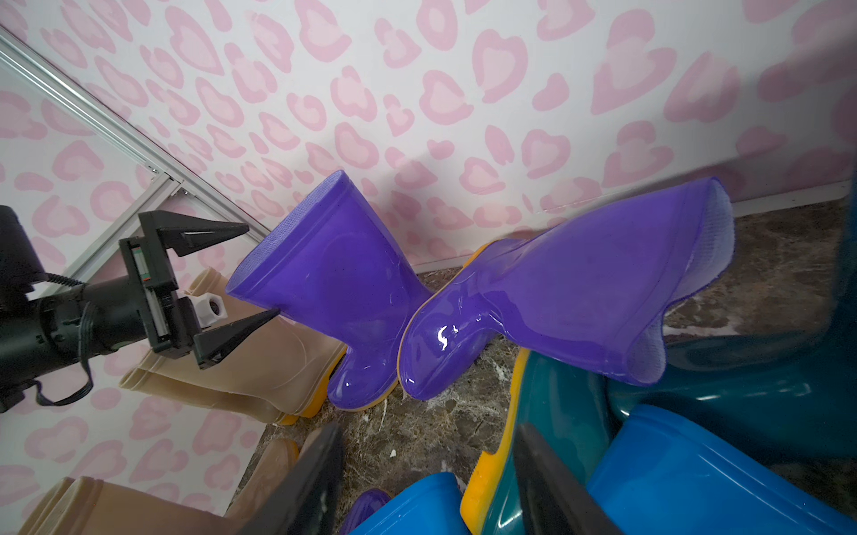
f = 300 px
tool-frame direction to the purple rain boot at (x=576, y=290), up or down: down
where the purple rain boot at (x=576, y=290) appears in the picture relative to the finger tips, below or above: above
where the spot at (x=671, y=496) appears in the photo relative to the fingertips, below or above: below
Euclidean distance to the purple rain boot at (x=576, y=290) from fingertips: 18.7 cm
